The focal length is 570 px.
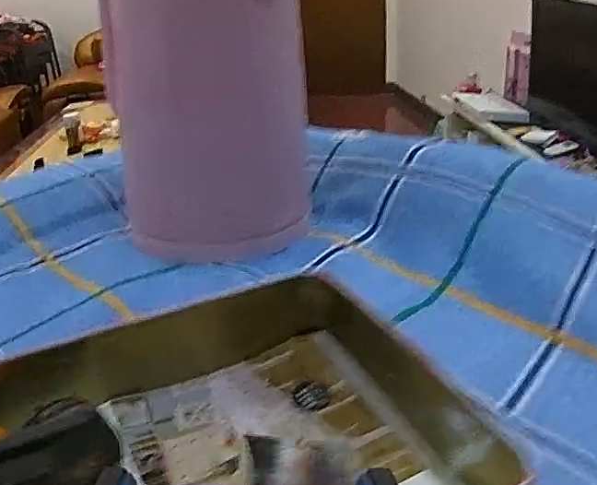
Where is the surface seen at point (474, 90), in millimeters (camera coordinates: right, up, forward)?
(796, 699, 2415)

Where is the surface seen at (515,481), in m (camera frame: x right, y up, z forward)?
(0.073, -0.075, 0.165)

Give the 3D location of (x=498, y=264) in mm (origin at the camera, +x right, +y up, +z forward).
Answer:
(125, -10, 338)

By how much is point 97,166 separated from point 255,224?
7.61 inches

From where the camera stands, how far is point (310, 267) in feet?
1.189

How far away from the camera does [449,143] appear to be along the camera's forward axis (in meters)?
0.429

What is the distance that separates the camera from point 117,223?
43.4 cm

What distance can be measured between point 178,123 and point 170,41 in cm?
5.2

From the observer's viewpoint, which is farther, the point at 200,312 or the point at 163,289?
the point at 163,289

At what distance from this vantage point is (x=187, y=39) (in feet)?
1.053

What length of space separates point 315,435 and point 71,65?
14.260ft

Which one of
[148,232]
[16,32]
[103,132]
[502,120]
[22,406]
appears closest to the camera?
[22,406]

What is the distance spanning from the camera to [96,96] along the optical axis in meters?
3.150

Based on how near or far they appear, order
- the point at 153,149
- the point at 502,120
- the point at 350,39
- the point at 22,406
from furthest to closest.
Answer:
the point at 350,39
the point at 502,120
the point at 153,149
the point at 22,406

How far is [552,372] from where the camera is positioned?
26.9 centimetres

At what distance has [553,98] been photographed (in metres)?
1.960

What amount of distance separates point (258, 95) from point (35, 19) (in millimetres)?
4277

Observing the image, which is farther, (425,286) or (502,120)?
(502,120)

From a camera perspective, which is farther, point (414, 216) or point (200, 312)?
point (414, 216)

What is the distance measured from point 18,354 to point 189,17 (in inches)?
8.46

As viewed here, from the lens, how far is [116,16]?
0.341 meters

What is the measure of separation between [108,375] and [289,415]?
0.273ft

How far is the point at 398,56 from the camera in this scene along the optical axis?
4178mm
